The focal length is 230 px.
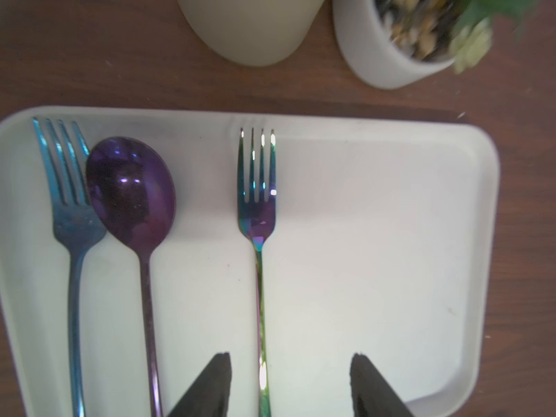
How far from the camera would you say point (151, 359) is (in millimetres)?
140

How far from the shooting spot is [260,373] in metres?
0.16

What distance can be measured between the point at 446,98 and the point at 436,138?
32 millimetres

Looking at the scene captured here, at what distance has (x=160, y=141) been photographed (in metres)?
0.14

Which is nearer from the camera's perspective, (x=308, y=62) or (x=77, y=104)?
(x=77, y=104)

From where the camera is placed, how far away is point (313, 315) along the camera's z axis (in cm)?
16.6

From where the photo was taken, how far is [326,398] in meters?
0.17

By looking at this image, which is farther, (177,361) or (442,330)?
(442,330)

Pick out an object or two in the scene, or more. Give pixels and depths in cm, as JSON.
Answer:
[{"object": "purple spoon", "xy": [131, 191], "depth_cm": 11.9}, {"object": "cream pot", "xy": [251, 32], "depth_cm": 11.4}, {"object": "rainbow fork", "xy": [257, 217], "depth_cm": 15.0}, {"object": "white tray", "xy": [424, 140], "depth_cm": 17.8}, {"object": "blue fork", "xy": [74, 223], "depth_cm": 12.5}]

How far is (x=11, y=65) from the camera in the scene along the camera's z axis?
0.12 meters

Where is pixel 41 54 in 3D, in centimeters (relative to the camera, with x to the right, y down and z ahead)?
(-11.6, -7.1, 12.5)

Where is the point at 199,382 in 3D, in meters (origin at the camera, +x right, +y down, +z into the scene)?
(-0.026, 0.054, 0.075)

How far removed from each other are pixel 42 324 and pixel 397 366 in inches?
9.61

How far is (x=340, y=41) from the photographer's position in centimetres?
15.1

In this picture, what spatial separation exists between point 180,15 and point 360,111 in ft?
0.40

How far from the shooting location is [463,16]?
11.2 centimetres

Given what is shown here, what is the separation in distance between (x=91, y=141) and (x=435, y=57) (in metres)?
0.19

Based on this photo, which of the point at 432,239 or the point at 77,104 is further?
the point at 432,239
